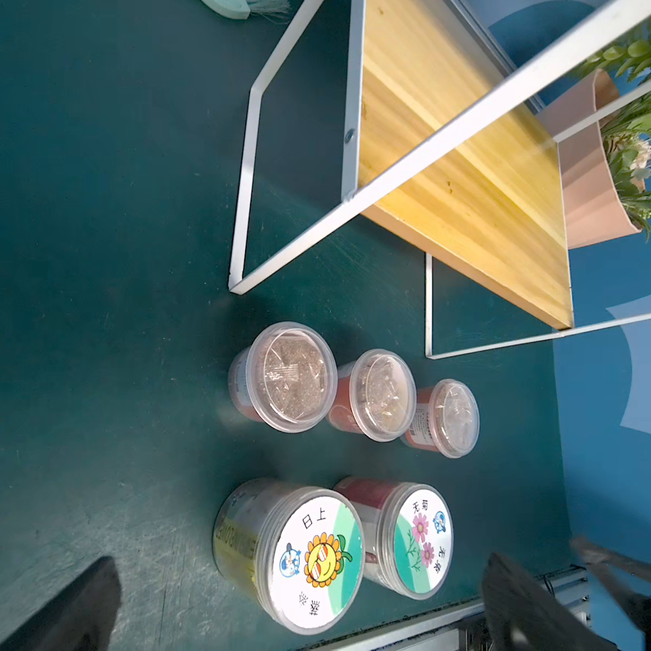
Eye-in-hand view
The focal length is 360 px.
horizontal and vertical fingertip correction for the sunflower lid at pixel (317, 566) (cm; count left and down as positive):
(-1.0, 13.1)
